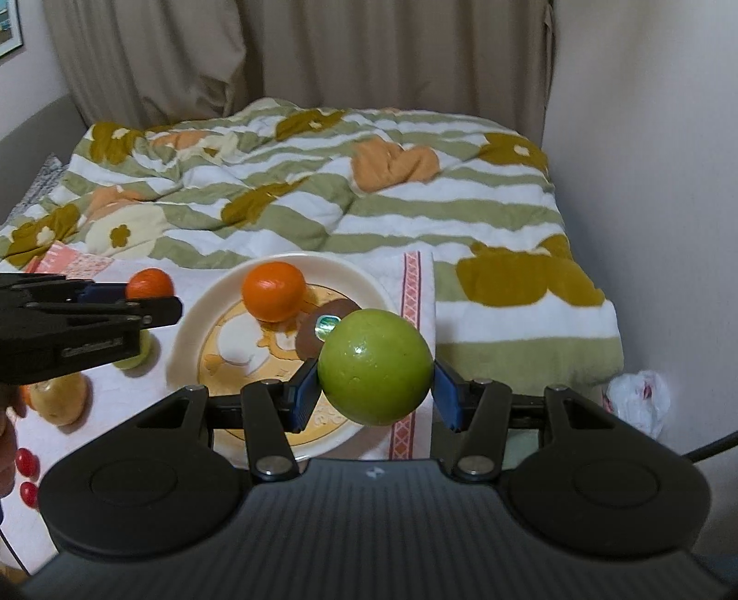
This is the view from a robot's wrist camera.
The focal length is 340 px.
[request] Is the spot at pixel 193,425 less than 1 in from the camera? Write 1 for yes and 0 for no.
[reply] 0
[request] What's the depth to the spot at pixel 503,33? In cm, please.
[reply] 92.7
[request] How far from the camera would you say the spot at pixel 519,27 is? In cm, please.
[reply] 88.8
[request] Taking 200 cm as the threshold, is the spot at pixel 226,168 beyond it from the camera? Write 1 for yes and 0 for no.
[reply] 0
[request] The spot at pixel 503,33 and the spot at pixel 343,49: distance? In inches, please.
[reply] 23.5
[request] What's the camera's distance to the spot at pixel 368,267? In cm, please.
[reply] 36.9
